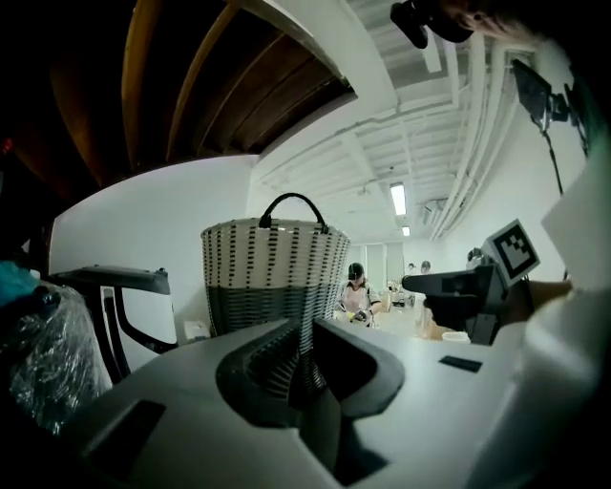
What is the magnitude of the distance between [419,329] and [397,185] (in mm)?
2881

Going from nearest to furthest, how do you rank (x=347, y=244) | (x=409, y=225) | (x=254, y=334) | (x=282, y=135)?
1. (x=254, y=334)
2. (x=347, y=244)
3. (x=282, y=135)
4. (x=409, y=225)

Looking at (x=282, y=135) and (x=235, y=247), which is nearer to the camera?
(x=235, y=247)

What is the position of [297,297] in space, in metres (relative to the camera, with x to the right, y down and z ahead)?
(-0.019, 0.104, 0.279)

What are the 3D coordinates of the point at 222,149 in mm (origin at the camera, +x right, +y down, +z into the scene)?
(-845, -971, 1177)

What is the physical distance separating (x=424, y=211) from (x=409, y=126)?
2385 millimetres

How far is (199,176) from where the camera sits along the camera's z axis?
1.086 m

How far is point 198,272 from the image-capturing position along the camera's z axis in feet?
3.721

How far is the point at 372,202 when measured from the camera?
2.868 metres

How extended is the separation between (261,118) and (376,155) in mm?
1486

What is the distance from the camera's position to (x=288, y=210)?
338.6 centimetres

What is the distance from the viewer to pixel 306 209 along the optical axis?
338.5cm

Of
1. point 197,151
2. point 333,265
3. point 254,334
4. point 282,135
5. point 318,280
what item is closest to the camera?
point 254,334

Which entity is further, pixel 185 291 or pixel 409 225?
pixel 409 225

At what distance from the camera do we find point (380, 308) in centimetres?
137.9

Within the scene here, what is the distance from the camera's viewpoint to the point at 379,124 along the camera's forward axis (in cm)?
92.2

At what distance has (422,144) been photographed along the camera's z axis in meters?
1.279

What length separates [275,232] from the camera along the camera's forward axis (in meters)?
0.274

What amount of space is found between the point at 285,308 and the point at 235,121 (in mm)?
1390

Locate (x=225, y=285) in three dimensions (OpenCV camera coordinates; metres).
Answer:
(-0.166, 0.080, 0.268)

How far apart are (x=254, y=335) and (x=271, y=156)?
1.817 metres

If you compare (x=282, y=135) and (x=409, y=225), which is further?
(x=409, y=225)

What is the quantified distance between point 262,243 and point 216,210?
1327 millimetres
